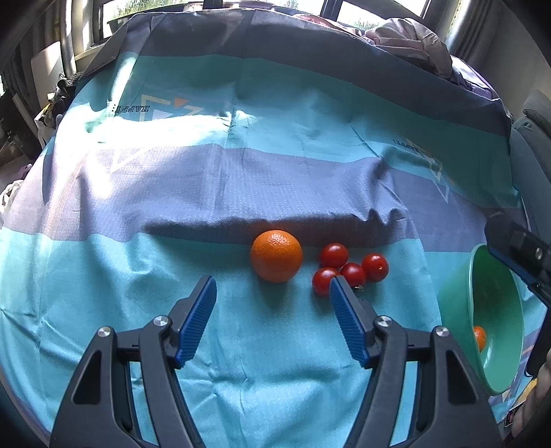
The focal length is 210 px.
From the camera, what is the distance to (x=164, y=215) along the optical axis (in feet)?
0.568

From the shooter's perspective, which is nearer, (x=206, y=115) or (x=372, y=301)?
(x=372, y=301)

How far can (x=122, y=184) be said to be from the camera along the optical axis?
210 millimetres

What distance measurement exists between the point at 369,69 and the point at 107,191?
0.569 metres

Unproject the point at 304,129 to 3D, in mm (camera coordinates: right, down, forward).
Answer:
(48, -164, 331)

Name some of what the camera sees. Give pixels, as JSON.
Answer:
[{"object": "grey seat", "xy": [530, 165]}, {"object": "green bowl", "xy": [457, 302]}]

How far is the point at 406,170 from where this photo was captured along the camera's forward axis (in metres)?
0.336

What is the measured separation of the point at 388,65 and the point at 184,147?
50.4 cm

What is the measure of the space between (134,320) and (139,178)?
0.178 metres

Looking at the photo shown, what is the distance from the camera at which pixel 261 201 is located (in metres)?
0.212

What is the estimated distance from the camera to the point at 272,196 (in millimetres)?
223

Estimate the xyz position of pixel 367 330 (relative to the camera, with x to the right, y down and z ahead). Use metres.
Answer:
(0.034, 0.039, 0.067)

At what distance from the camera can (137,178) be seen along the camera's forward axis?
0.220m

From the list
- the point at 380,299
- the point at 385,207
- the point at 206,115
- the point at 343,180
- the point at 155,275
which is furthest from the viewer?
the point at 206,115

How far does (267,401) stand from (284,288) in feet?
0.344

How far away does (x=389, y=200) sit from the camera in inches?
9.70

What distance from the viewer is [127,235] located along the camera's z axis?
0.166m

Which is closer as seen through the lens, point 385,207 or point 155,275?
point 155,275
